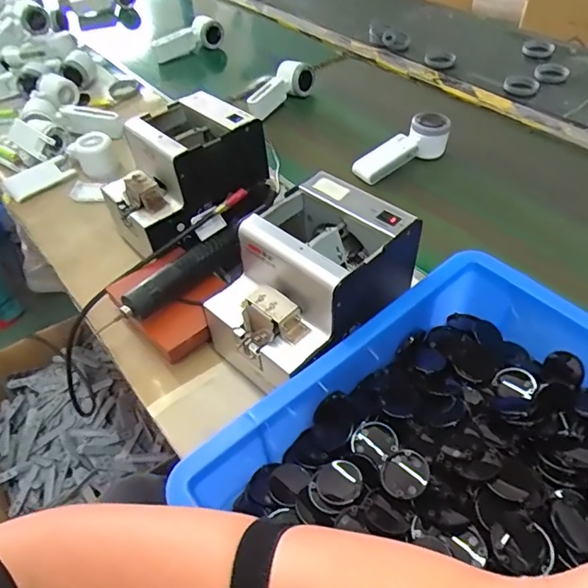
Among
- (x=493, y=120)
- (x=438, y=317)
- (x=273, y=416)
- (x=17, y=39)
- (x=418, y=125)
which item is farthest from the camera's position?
(x=17, y=39)

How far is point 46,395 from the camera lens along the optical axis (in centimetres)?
93.4

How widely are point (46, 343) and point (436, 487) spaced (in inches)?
32.65

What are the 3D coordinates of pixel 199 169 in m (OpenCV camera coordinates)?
(-0.109, -0.143, 0.569)

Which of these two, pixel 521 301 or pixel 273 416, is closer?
pixel 273 416

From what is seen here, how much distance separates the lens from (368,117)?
88.9 centimetres

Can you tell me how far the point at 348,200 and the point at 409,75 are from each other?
0.62 metres

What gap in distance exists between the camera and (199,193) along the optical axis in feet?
1.92

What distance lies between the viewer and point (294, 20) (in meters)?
1.12

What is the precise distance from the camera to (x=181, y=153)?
0.55 metres

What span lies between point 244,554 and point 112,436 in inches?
28.11

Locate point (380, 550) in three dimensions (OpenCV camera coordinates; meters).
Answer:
(0.044, 0.130, 0.249)

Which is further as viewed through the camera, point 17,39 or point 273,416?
point 17,39

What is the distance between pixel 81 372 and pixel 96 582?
0.71m

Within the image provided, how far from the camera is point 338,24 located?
1189 millimetres

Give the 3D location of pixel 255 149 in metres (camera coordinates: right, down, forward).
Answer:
(-0.047, -0.176, 0.602)

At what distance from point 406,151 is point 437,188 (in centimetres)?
7.6

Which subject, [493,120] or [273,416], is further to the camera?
[493,120]

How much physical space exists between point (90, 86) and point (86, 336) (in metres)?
0.48

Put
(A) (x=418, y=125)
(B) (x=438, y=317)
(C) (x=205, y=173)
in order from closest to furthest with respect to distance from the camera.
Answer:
1. (B) (x=438, y=317)
2. (C) (x=205, y=173)
3. (A) (x=418, y=125)

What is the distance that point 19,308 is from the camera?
4.901ft

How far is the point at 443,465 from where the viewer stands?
15.54 inches

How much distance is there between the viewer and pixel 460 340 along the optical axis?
0.50m
